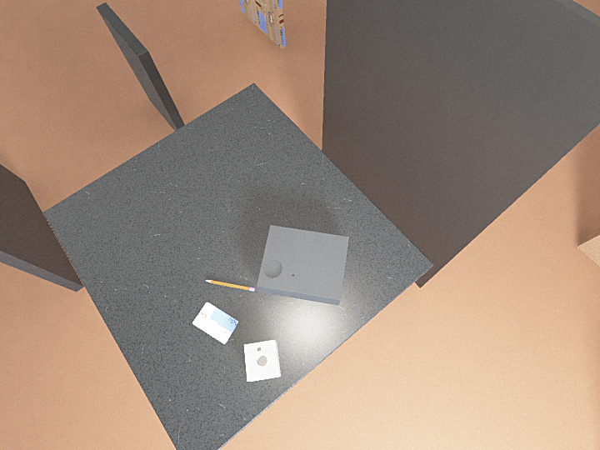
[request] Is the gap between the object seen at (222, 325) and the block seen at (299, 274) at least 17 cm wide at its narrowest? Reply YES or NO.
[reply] NO
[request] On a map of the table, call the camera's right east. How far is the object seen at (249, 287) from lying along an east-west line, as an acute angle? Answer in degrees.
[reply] 11
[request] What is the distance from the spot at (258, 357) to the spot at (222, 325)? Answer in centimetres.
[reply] 11
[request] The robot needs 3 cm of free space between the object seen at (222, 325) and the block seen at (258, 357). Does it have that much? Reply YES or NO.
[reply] YES
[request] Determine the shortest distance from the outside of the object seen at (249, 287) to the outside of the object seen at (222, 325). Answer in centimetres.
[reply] 4
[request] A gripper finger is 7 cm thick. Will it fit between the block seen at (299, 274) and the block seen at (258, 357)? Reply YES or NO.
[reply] YES
